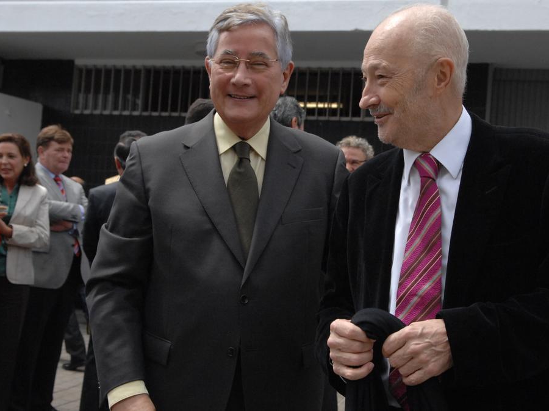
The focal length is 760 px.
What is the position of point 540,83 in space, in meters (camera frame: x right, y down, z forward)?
(3.76, -1.73, 10.55)

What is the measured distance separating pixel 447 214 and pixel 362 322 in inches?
14.7

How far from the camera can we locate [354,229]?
220 cm

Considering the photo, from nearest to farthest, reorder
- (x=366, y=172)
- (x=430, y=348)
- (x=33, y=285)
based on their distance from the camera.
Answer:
(x=430, y=348)
(x=366, y=172)
(x=33, y=285)

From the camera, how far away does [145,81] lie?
1154 centimetres

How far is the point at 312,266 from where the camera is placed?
2532 millimetres

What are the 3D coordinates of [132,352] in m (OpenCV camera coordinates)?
(-0.45, 0.46, 2.40)

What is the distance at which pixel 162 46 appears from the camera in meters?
10.5

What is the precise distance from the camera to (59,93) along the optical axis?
11.9m

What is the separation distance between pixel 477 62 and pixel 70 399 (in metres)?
6.80

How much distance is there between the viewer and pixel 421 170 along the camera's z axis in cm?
203

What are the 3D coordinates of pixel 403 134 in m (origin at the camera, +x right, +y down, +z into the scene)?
(0.35, -0.19, 2.02)

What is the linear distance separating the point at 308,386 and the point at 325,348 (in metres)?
0.46

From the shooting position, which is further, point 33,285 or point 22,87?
point 22,87

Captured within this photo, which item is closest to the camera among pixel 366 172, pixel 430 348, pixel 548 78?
pixel 430 348

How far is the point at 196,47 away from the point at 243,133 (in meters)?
7.98

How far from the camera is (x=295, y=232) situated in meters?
2.51

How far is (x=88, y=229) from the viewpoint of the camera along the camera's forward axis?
4747mm

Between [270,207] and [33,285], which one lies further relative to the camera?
[33,285]

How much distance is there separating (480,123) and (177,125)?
371 inches

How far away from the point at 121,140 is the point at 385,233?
3.72 metres

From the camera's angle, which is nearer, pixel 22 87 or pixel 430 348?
pixel 430 348

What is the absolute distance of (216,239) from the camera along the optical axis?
8.01 ft
